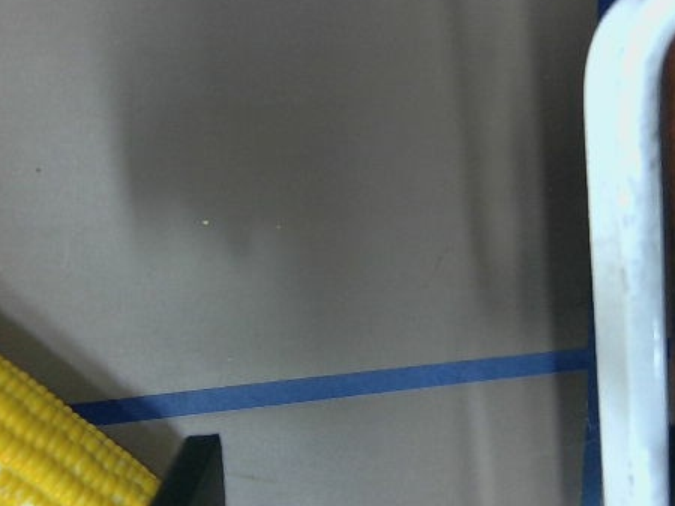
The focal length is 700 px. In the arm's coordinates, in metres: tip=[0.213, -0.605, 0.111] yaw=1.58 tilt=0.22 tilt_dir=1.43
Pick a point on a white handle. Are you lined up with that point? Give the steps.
White handle: at (636, 29)
Where the gripper would land: (343, 300)
Error right in the picture ≈ 0.025 m
Error up in the picture ≈ 0.090 m
Picture right, in the arm's axes = (cos(yaw), sin(yaw)) = (cos(1.58), sin(1.58)) = (-0.009, 1.000)
Picture up, in the arm's axes = (-sin(yaw), cos(yaw)) = (-1.000, -0.009)
Move = error right × picture right + error up × picture up = 0.025 × (-0.009, 1.000) + 0.090 × (-1.000, -0.009) = (-0.090, 0.024) m
New position = tip + move = (0.213, -0.605) + (-0.090, 0.024) = (0.123, -0.581) m
Distance to move = √((-0.090)² + 0.024²) = 0.093 m
Lined up (within 0.02 m)? 0.093 ≥ 0.02, so no
